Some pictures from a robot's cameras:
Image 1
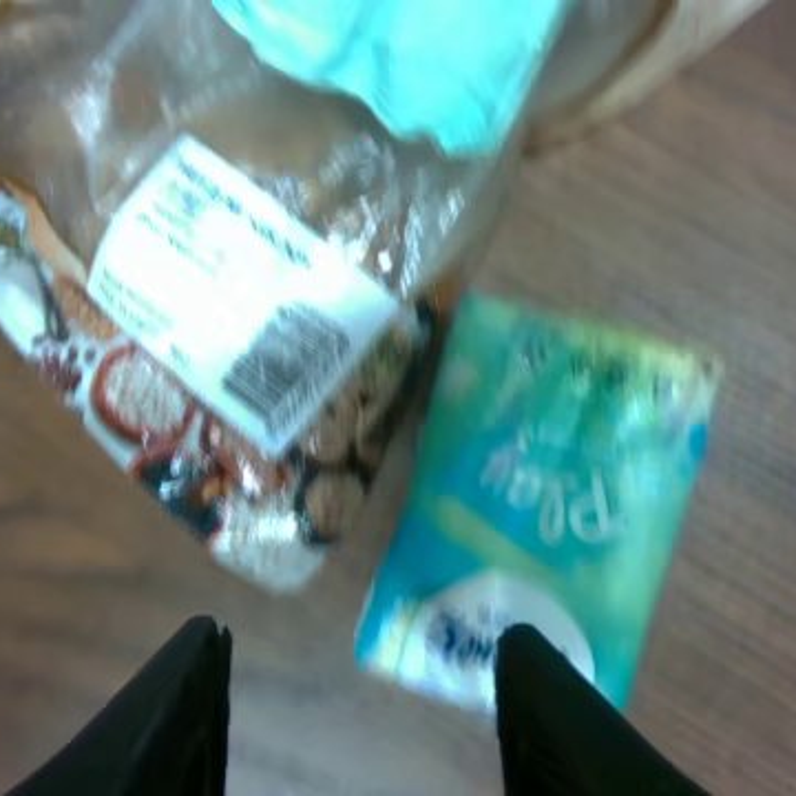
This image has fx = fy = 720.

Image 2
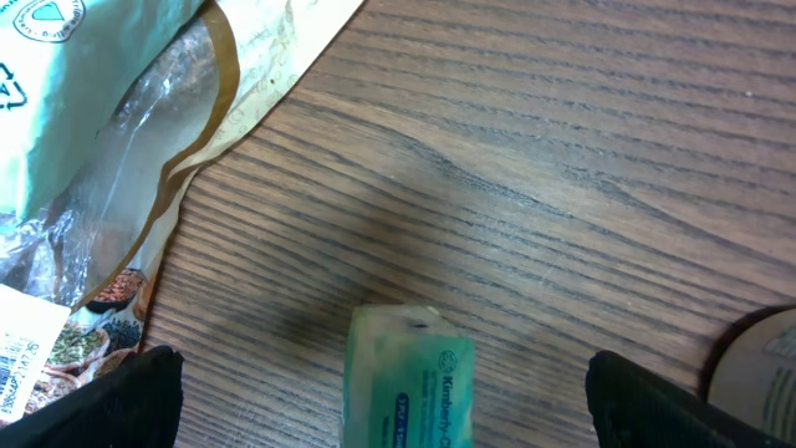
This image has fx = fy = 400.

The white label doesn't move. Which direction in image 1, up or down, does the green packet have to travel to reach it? up
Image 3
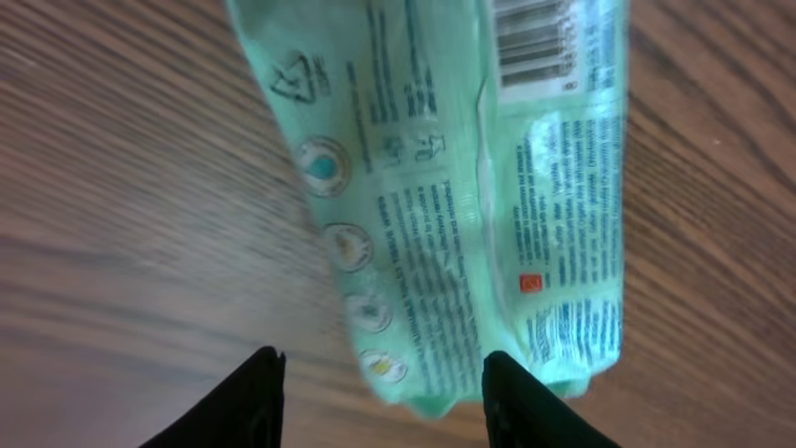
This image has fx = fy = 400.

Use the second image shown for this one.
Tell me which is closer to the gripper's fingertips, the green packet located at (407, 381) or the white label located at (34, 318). the green packet
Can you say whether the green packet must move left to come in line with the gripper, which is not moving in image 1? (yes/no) yes
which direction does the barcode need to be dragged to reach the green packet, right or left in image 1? right
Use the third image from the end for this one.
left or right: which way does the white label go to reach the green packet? right
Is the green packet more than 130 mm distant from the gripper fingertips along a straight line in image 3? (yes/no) no
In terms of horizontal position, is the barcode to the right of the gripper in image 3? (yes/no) yes
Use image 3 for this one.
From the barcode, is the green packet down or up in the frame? down
